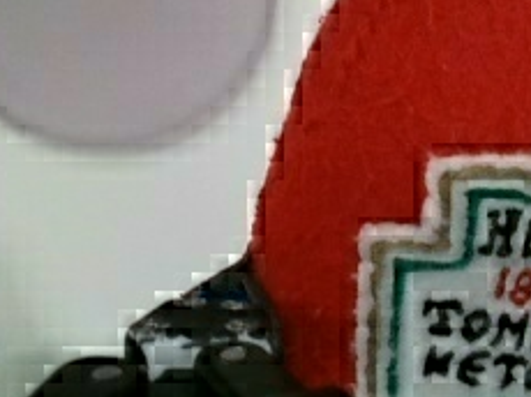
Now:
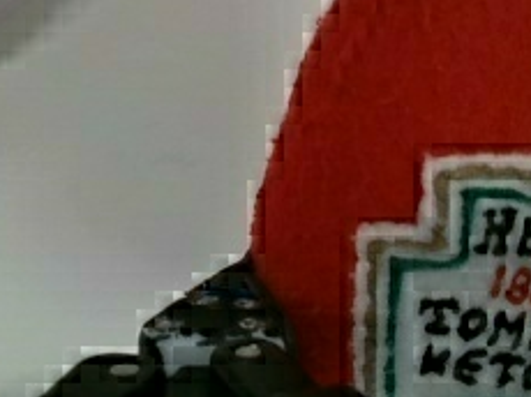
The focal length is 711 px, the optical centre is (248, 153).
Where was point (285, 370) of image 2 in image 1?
on the gripper
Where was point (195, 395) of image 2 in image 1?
on the gripper
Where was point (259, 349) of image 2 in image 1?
on the gripper
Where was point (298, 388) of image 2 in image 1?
on the gripper
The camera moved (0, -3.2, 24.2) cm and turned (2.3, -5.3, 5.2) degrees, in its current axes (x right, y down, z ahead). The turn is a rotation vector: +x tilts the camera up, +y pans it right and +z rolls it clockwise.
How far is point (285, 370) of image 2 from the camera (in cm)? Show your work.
In image 1: it moves with the camera, so can't triangulate
Depth by eye ~ 10.4 cm
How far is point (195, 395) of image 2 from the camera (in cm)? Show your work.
In image 1: it moves with the camera, so can't triangulate
Depth by eye ~ 10.5 cm
